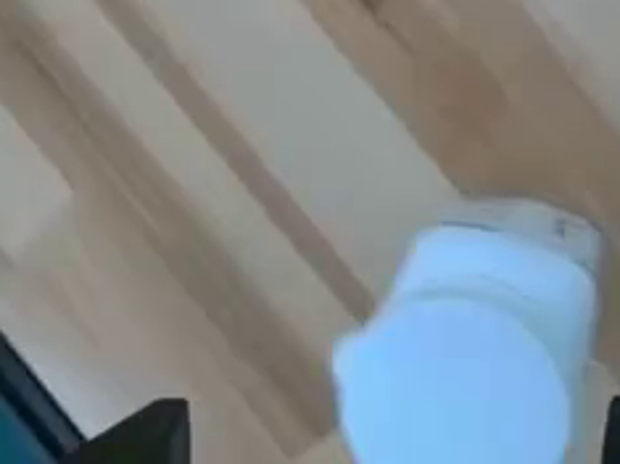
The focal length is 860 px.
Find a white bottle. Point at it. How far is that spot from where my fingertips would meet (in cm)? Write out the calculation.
Where the fingertips would meet: at (401, 433), depth ≈ 10.9 cm
White bottle: at (460, 367), depth ≈ 13.4 cm
Forward = object depth − fingertip depth = 13.4 − 10.9 = 2.5 cm
Right of the fingertips ≈ 1.2 cm
Down from the fingertips ≈ -0.6 cm
Straight-line distance = √(forward² + right² + down²) = √(2.5² + 1.2² + (-0.6)²) = 2.8 cm
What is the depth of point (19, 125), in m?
0.251
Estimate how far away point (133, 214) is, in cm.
24.4
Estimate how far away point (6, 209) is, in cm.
25.9
